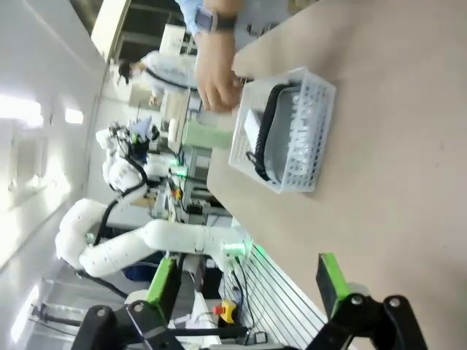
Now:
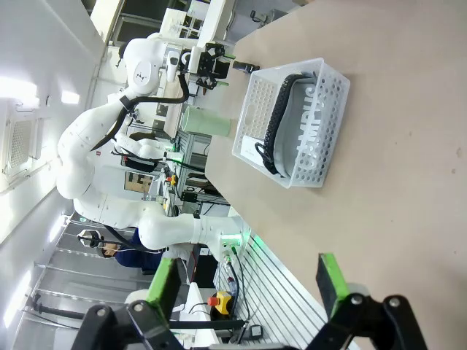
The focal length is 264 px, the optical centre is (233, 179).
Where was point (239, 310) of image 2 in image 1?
[244, 318]
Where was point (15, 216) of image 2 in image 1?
[22, 233]
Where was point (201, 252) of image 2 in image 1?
[208, 264]
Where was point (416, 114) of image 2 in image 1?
[396, 113]
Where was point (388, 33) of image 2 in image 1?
[368, 37]
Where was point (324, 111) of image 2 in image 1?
[311, 118]
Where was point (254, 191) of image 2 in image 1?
[252, 199]
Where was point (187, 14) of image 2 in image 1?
[186, 31]
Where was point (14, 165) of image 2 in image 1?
[20, 183]
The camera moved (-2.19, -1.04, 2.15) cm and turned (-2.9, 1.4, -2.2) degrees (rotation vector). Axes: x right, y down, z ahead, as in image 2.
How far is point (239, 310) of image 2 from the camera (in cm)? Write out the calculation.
In image 1: (244, 318)
Lens distortion: too large to triangulate
Depth ~ 91.8 cm
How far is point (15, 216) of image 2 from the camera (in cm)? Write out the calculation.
In image 1: (22, 233)
Lens distortion: too large to triangulate
Depth ~ 213.4 cm
